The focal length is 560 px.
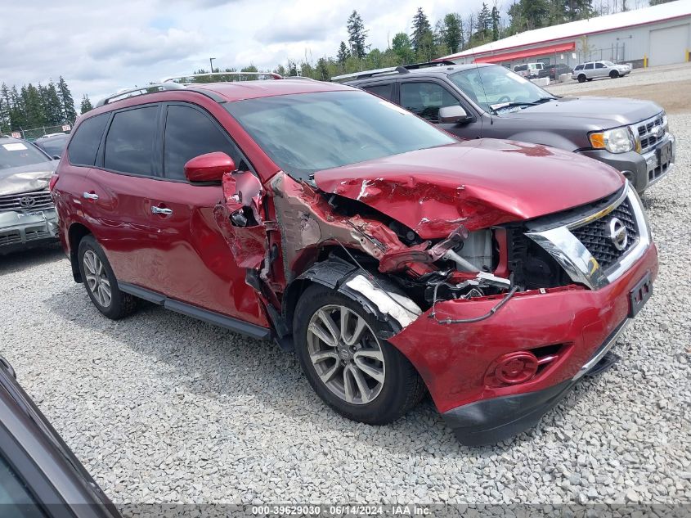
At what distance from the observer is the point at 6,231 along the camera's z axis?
310 inches

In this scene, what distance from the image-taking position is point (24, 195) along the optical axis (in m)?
8.19

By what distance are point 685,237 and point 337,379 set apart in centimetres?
416

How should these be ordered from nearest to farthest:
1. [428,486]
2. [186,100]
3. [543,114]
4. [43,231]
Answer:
[428,486] → [186,100] → [543,114] → [43,231]

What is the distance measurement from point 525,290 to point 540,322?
0.19 meters

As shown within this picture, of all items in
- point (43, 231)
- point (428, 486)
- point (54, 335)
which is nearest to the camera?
point (428, 486)

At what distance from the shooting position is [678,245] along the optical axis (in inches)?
208

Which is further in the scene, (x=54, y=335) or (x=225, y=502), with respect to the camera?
(x=54, y=335)

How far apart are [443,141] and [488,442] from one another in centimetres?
233

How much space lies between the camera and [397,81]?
738 cm

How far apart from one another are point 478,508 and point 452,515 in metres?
0.12

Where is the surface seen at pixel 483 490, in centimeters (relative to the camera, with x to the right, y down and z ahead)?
(63, 105, 256)

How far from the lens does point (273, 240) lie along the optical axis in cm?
328

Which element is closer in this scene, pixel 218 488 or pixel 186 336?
pixel 218 488

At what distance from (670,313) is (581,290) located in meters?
1.81

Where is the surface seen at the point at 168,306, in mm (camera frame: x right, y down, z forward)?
(-1360, 365, 4332)

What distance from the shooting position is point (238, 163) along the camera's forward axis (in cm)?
353

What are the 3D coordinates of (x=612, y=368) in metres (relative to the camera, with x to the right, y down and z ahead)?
(1.59, 0.65, 3.36)

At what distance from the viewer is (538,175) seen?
2906 millimetres

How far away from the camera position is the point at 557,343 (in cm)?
252

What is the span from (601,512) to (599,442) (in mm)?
461

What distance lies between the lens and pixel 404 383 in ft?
9.24
